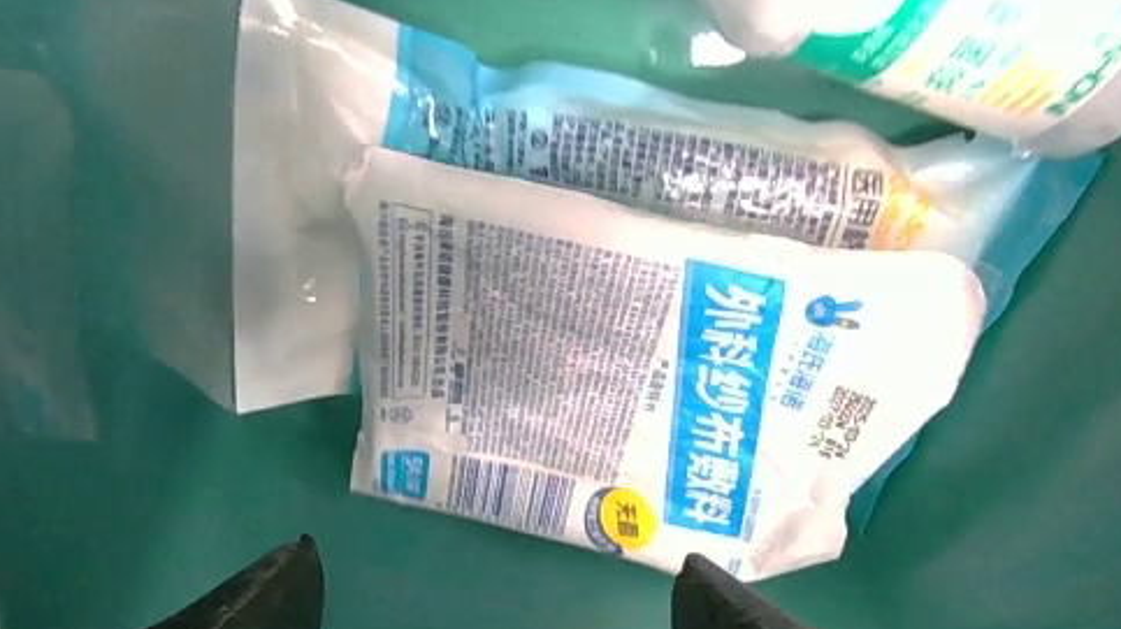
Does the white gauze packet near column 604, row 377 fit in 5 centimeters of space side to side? no
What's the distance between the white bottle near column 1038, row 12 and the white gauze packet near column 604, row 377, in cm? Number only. 8.8
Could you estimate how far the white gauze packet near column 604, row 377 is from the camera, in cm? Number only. 17.5
